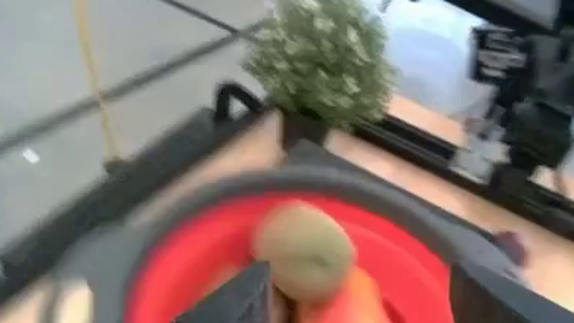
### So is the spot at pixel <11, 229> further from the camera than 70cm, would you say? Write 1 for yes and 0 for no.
1

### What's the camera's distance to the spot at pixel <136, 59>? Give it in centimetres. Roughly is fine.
274

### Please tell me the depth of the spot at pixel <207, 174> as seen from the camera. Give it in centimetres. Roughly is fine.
62

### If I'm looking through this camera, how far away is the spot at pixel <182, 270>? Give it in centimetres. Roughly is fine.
26

